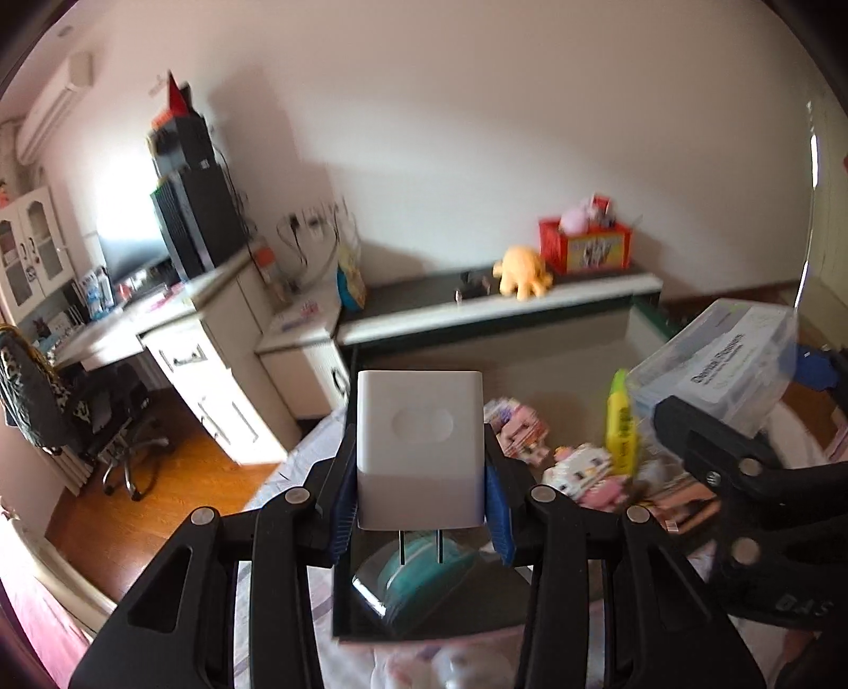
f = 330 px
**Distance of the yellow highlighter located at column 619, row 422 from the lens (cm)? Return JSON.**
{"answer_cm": 20.6}

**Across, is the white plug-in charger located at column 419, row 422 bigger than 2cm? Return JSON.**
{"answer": true}

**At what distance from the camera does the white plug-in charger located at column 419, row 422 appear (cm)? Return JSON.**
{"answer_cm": 9.2}

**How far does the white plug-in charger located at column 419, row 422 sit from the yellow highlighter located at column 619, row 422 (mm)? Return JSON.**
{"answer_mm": 192}

